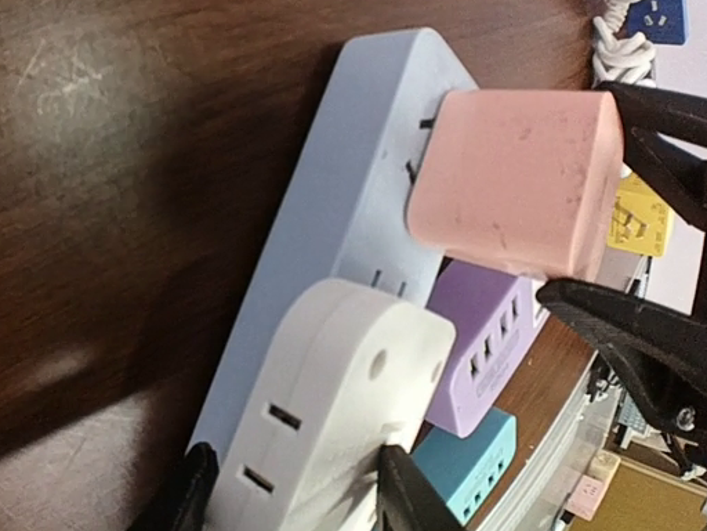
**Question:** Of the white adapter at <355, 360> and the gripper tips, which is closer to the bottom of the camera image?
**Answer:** The gripper tips

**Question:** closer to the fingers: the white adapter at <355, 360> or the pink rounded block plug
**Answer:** The white adapter

